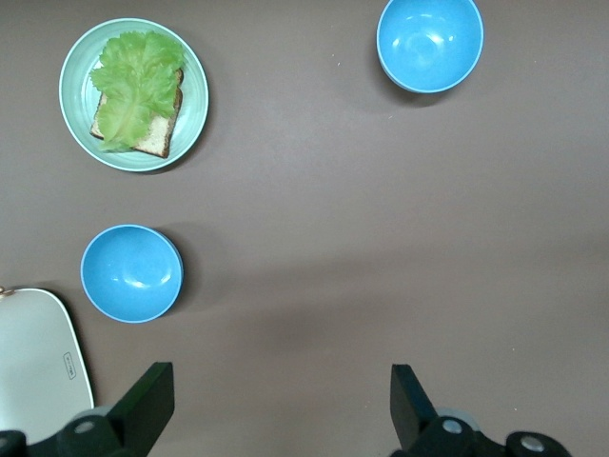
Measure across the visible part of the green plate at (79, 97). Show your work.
Physical span ≈ 19.5 cm
Opposite edges: (59, 94), (207, 94)
Span in pixels = 207 - 59 = 148 px
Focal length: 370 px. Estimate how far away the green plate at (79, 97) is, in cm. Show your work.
Depth = focal length × physical span / span in pixels = 370 × 19.5 / 148 = 48.8 cm
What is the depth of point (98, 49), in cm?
49.2
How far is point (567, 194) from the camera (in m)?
0.53
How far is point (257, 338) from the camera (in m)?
0.55
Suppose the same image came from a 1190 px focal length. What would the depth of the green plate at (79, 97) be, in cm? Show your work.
Depth = focal length × physical span / span in pixels = 1190 × 19.5 / 148 = 156.8 cm
